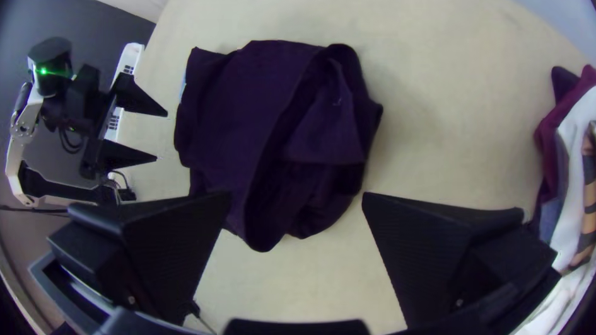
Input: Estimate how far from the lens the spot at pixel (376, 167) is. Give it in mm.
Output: The depth is 216 millimetres.
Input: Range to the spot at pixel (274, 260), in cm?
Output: Close to 27.7 centimetres.
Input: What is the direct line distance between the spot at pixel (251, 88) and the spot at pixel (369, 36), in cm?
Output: roughly 15.2 centimetres
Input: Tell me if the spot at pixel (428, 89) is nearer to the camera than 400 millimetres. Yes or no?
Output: yes
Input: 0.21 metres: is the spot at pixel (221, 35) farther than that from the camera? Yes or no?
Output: yes
